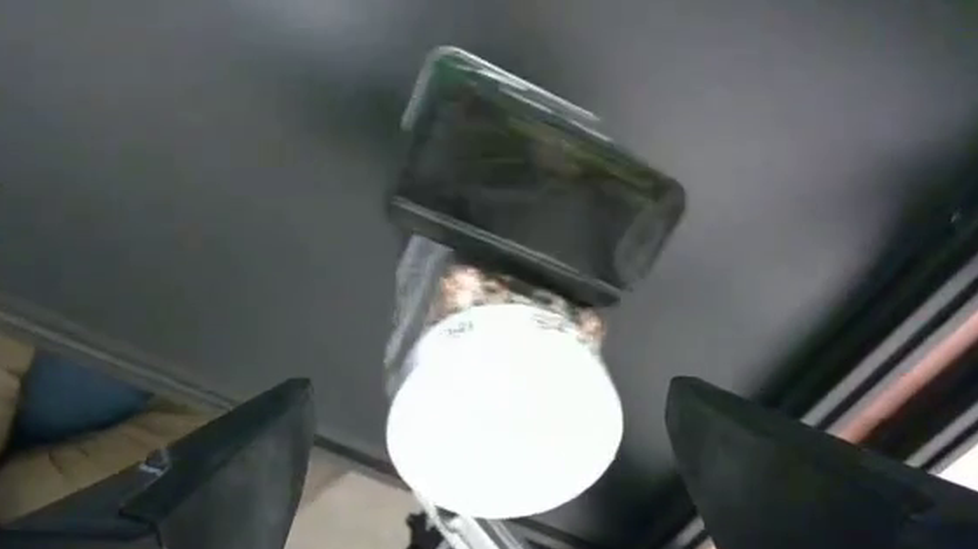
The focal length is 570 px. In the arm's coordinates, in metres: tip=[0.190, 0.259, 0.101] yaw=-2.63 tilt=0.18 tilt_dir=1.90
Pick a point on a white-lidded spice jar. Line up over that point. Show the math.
White-lidded spice jar: pixel (504, 415)
Going straight down, the gripper lands at: (501, 364)
Error right in the picture ≈ 0.001 m
Error up in the picture ≈ -0.012 m
Picture right, in the arm's axes = (cos(yaw), sin(yaw)) = (cos(-2.63), sin(-2.63)) = (-0.872, -0.490)
Picture up, in the arm's axes = (-sin(yaw), cos(yaw)) = (0.490, -0.872)
Move = error right * picture right + error up * picture up = 0.001 * (-0.872, -0.490) + (-0.012) * (0.490, -0.872) = (-0.007, 0.010) m
New position = tip + move = (0.190, 0.259) + (-0.007, 0.010) = (0.183, 0.269) m
Length of the move = sqrt((-0.007)^2 + 0.010^2) = 0.012 m
Already lined up (within 0.02 m)? 0.012 < 0.02, so yes
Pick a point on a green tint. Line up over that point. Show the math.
Green tint: pixel (532, 166)
Going straight down, the gripper lands at: (501, 364)
Error right in the picture ≈ 0.007 m
Error up in the picture ≈ 0.036 m
Picture right, in the arm's axes = (cos(yaw), sin(yaw)) = (cos(-2.63), sin(-2.63)) = (-0.872, -0.490)
Picture up, in the arm's axes = (-sin(yaw), cos(yaw)) = (0.490, -0.872)
Move = error right * picture right + error up * picture up = 0.007 * (-0.872, -0.490) + 0.036 * (0.490, -0.872) = (0.012, -0.035) m
New position = tip + move = (0.190, 0.259) + (0.012, -0.035) = (0.202, 0.224) m
Length of the move = sqrt(0.012^2 + (-0.035)^2) = 0.037 m
Already lined up (within 0.02 m)? 0.037 >= 0.02, so no
